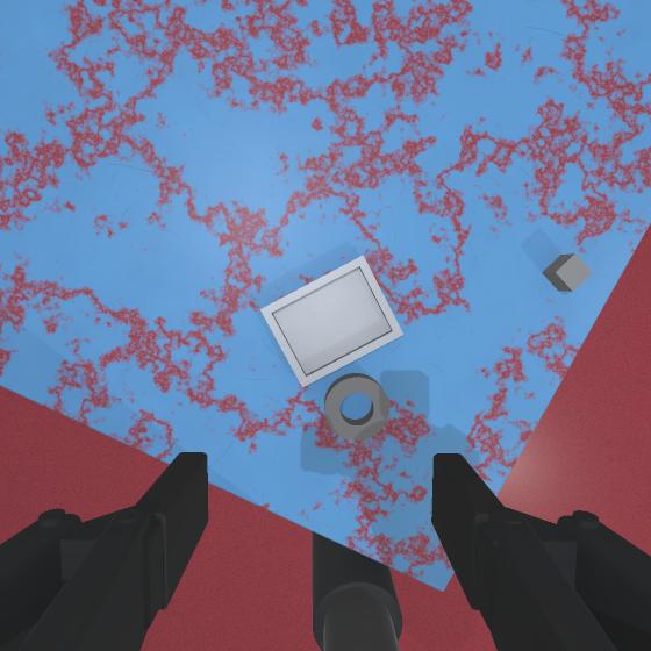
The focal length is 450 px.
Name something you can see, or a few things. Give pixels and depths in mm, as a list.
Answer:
- block (567,272): 411 mm
- tray (331,321): 431 mm

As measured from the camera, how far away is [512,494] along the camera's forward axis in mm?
1239

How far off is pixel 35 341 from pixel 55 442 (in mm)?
922

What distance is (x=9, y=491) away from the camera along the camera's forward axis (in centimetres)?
119.5

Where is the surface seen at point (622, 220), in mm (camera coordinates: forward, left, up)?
(433, -285, 101)

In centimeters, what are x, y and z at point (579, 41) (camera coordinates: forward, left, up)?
(41.5, -23.4, 26.1)

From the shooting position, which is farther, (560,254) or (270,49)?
(560,254)

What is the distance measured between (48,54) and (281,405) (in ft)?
1.251

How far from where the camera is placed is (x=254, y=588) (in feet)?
4.081

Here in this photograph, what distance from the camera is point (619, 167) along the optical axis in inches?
16.83

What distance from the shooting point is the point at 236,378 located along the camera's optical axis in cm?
43.6

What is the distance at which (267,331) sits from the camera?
433mm

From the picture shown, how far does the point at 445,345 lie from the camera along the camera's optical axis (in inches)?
17.31

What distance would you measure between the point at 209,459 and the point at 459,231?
1.076ft

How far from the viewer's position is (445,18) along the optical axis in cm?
40.9

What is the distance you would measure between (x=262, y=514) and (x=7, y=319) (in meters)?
0.961
